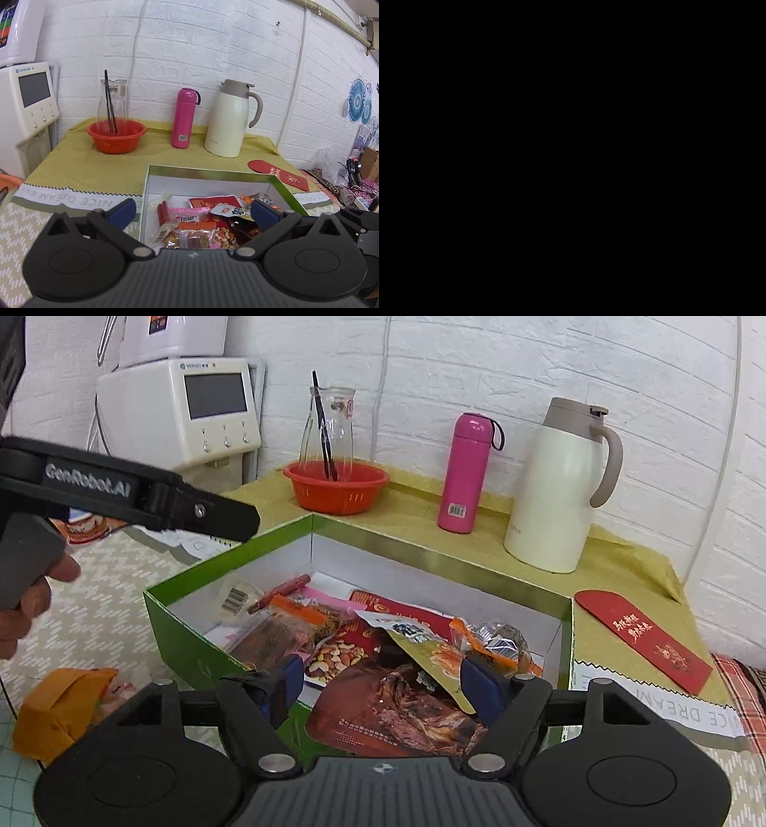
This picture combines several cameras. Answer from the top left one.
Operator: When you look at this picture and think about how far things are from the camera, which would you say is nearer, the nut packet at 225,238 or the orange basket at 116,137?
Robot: The nut packet.
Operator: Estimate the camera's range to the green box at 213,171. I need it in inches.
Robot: 13.6 inches.
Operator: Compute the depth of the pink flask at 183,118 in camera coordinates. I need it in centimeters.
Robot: 56.4 centimeters.
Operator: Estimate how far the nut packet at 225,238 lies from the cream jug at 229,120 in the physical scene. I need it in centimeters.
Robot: 39.9 centimeters.
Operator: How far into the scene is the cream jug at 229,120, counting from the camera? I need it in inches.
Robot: 22.0 inches.
